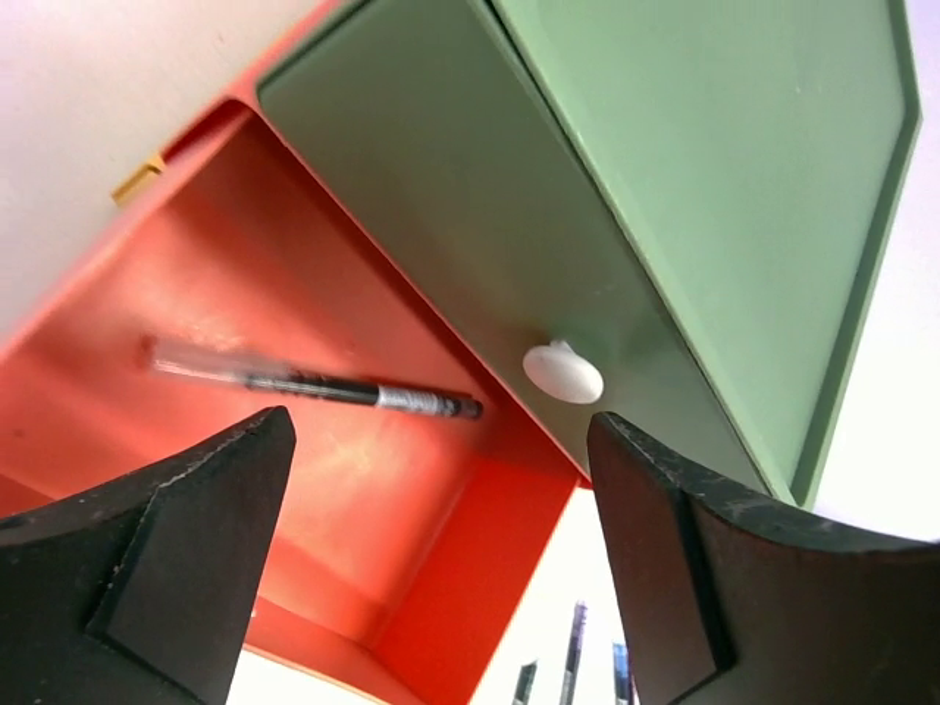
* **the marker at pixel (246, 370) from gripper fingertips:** 9 cm
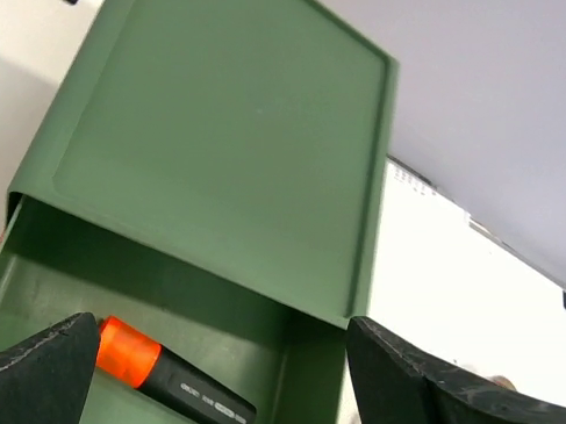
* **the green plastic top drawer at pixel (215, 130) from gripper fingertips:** 12 cm
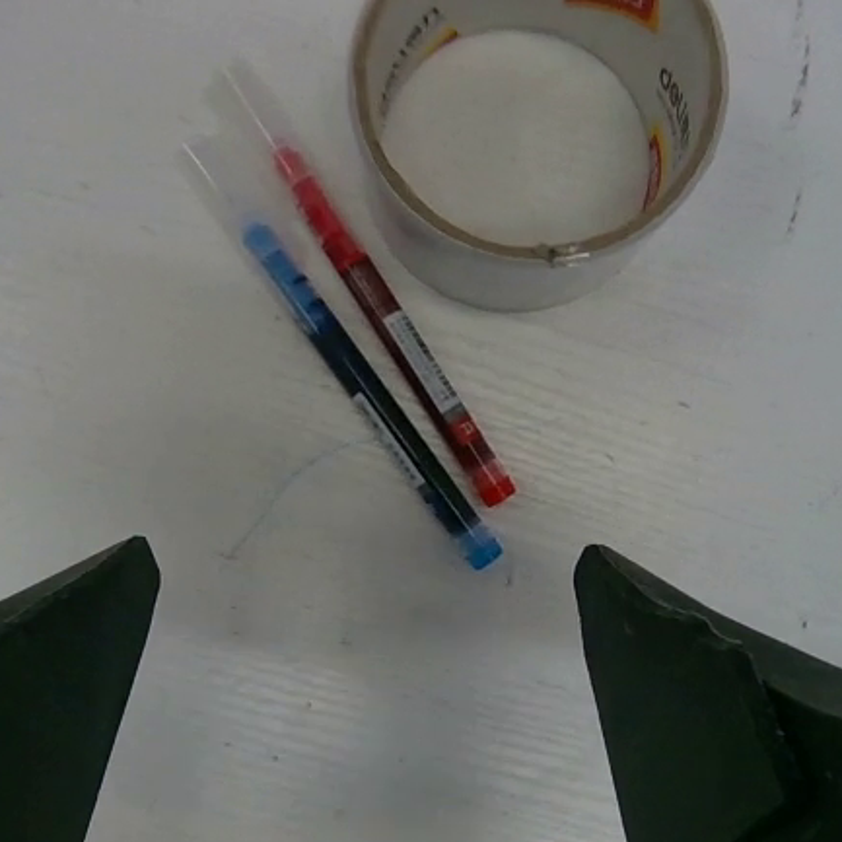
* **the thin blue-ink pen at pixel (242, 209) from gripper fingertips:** 12 cm
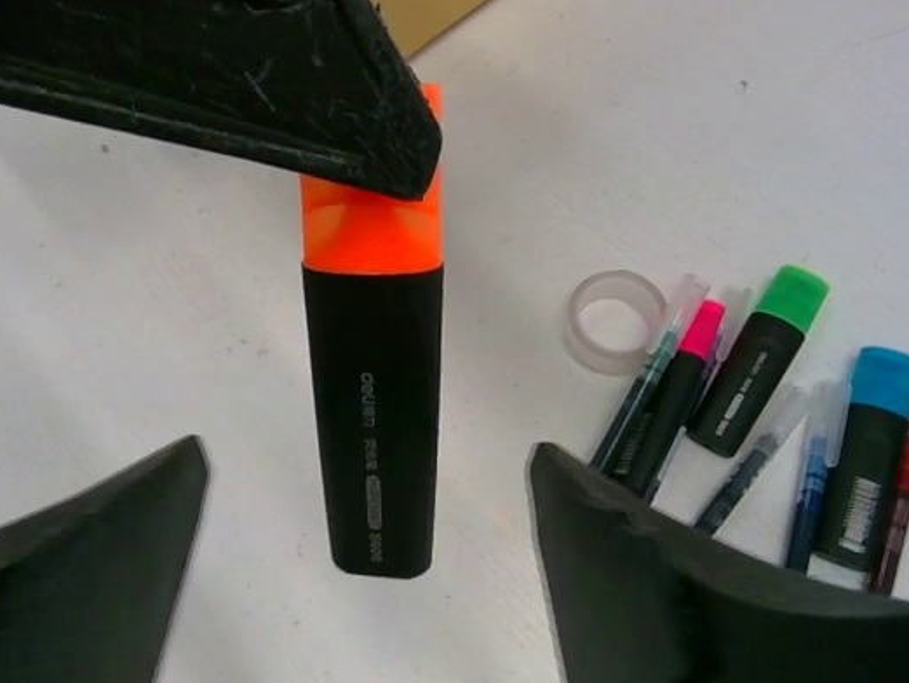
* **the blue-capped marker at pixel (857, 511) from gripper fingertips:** 26 cm
